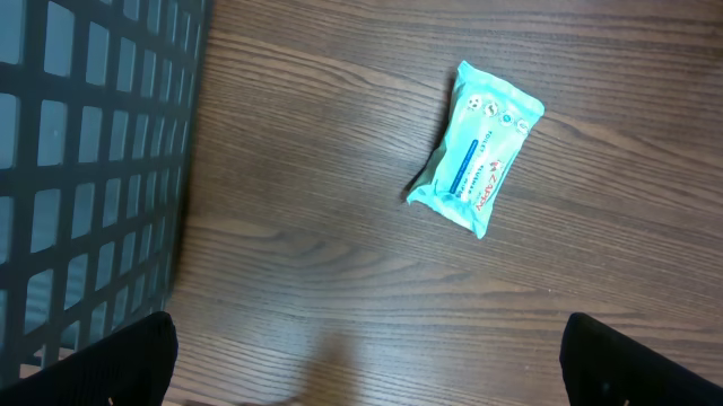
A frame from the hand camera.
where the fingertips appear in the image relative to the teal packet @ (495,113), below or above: Below
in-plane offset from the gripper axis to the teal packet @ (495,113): Right by 10.9 cm, then up by 0.7 cm
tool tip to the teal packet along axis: 23.4 cm
